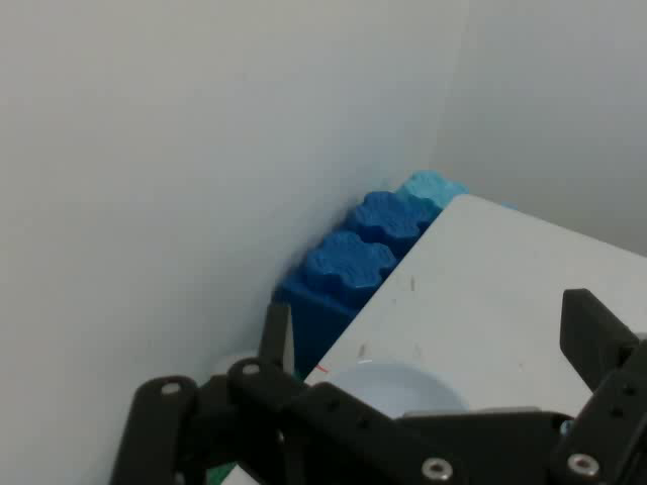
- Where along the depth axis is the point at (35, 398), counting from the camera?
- 20.7 in
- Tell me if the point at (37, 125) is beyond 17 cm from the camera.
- yes
